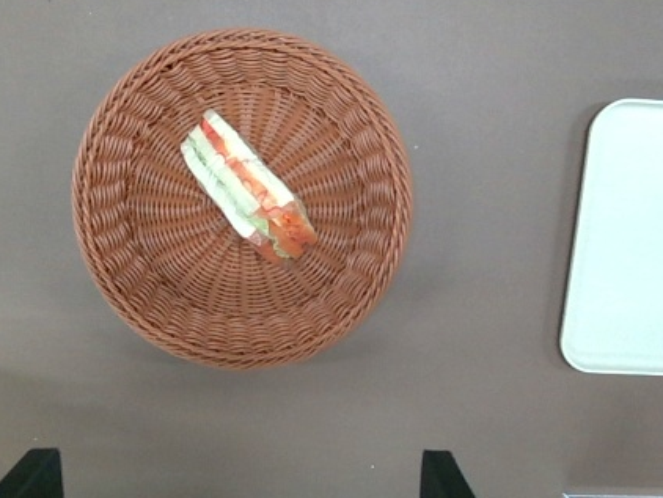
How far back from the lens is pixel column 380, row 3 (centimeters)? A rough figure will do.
55
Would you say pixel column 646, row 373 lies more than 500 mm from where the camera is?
Yes
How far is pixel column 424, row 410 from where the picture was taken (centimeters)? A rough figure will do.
62
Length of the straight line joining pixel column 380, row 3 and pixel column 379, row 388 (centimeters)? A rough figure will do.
37
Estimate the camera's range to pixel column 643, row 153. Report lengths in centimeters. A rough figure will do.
59
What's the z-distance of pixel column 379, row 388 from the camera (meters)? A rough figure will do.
0.62
